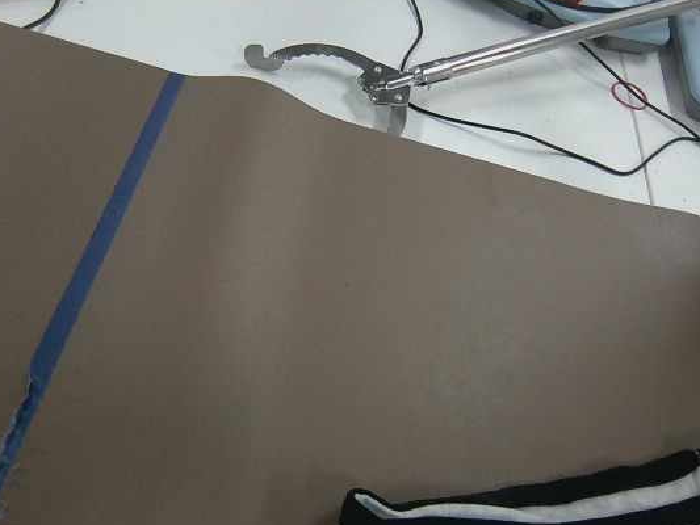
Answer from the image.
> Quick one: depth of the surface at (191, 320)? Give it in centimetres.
27.7 cm
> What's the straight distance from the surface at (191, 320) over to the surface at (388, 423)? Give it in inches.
3.9 in
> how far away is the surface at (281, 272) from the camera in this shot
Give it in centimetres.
30.4 cm
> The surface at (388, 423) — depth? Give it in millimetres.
274 mm
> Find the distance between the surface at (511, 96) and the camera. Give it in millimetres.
613 mm
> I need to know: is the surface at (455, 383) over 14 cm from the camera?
Yes
